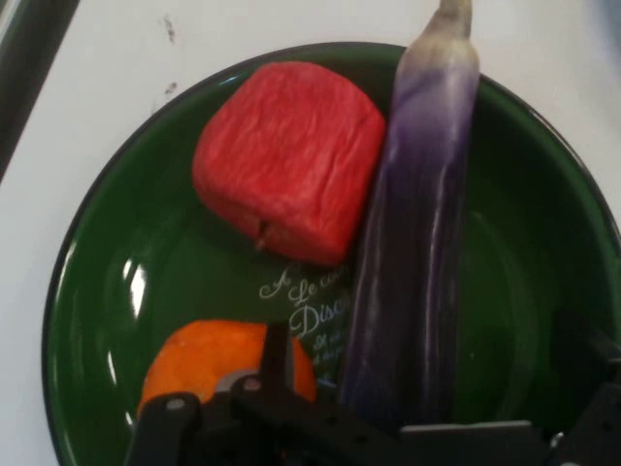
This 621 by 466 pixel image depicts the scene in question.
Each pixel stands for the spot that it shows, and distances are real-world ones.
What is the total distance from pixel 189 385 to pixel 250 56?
167mm

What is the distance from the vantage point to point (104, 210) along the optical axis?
25.6cm

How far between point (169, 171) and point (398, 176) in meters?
0.109

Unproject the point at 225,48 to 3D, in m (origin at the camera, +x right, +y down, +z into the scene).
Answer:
(-0.043, -0.093, 0.297)

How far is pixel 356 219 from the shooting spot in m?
0.217

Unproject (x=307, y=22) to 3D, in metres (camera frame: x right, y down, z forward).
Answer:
(-0.002, -0.103, 0.290)

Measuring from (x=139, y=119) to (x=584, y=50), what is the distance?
0.209 meters

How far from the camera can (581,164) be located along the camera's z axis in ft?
0.716

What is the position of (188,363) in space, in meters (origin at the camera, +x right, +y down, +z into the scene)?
(-0.043, 0.046, 0.205)

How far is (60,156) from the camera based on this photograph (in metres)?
0.302

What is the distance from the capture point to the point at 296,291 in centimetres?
25.2

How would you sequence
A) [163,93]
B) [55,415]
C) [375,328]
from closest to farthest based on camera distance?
[375,328]
[55,415]
[163,93]

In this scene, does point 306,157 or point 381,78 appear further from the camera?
point 381,78

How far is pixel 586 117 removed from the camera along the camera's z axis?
0.809 feet

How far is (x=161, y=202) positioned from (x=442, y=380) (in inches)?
5.75

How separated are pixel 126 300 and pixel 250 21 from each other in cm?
15.0

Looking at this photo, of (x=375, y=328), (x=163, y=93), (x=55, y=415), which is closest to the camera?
(x=375, y=328)

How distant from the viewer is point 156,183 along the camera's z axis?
26.3 cm

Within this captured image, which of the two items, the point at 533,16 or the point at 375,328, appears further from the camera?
the point at 533,16

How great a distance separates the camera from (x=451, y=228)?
204 mm

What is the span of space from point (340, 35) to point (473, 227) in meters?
0.115

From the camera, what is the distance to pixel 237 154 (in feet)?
0.673

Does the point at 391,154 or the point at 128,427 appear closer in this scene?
the point at 391,154
